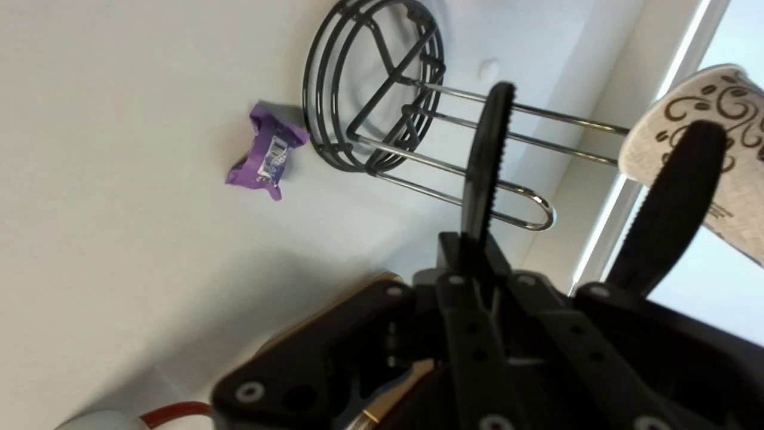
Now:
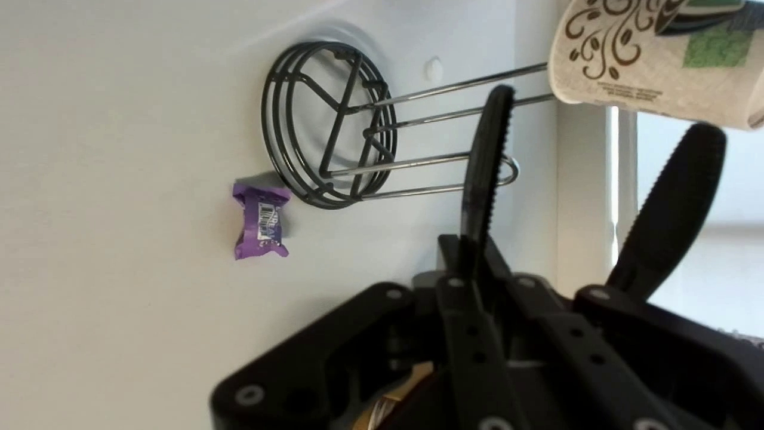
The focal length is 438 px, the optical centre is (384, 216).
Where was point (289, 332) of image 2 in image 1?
[247, 274]
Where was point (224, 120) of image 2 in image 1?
[273, 33]
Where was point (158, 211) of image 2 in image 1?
[167, 101]
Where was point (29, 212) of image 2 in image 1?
[24, 44]
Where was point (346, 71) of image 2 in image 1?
[411, 36]
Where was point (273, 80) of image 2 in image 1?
[340, 12]
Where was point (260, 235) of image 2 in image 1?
[261, 170]
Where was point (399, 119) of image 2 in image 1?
[438, 109]
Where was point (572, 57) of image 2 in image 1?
[658, 137]
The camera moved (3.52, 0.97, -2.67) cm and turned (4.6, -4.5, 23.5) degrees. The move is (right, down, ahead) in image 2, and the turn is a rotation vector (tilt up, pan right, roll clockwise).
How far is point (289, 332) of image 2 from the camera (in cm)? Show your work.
Match in image 1: (247, 274)
Lens distortion: small
Without the rotation = (247, 274) rotated by (-4.6, 4.5, -23.5) degrees = (322, 351)
Parallax in x = 322 − 289 = 33 px
Pixels from centre = 322 − 384 = -62 px
Depth = (focal length × move right − pixels from centre × move ahead) / parallax = (438 × 3.52 − (-62) × (-2.67)) / 33 = (1541.76 − 165.54) / 33 = 1376.22 / 33 = 41.7 cm
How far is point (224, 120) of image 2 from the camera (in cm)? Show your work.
Match in image 1: (273, 33)
Lens distortion: small
Without the rotation = (273, 33) rotated by (-4.6, 4.5, -23.5) degrees = (257, 125)
Parallax in x = 257 − 224 = 33 px
Pixels from centre = 257 − 384 = -127 px
Depth = (focal length × move right − pixels from centre × move ahead) / parallax = (438 × 3.52 − (-127) × (-2.67)) / 33 = (1541.76 − 339.09) / 33 = 1202.67 / 33 = 36.4 cm
